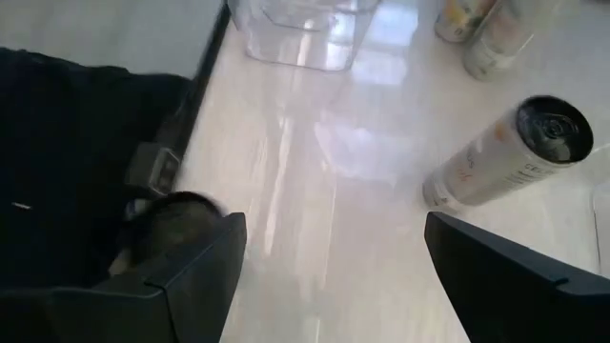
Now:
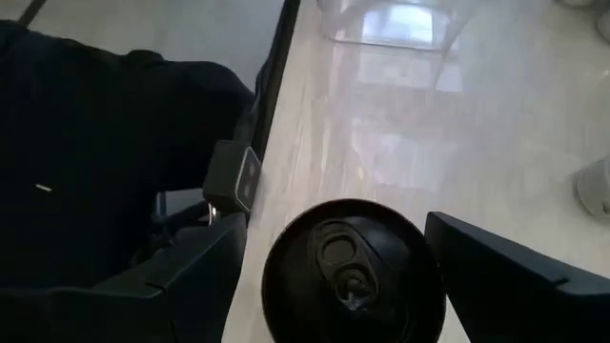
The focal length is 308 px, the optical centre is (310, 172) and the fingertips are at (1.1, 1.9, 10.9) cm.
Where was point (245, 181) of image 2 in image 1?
[162, 174]
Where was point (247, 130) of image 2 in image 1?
[170, 132]
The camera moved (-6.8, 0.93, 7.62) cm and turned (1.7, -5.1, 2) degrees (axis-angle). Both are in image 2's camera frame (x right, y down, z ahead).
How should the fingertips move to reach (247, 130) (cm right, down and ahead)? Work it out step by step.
Same point in image 1: (170, 132)
Lens distortion: small
Without the rotation = (170, 132) rotated by (-1.7, 5.1, -2) degrees = (201, 147)
Disparity in x = 201 - 247 = -46 px
Pixels from centre = 201 - 310 = -109 px
Depth = (focal length * move right - pixels from centre * move ahead) / disparity = (308 * (-6.8) - (-109) * 7.62) / (-46) = (-2094.4 - (-830.58)) / (-46) = -1263.82 / (-46) = 27.5 cm
Right of the camera = (x - centre x) * depth / focal length = (247 - 310) * 27.5 / 308 = -5.6 cm
Down from the camera = (y - centre y) * depth / focal length = (130 - 172) * 27.5 / 308 = -3.8 cm
From the fingertips = (right, down, depth) - fingertips = (-5.6, -3.8, 27.5) - (1.1, 1.9, 10.9) = (-6.7, -5.7, 16.6) cm
Would closing now pinch that exact spot? no
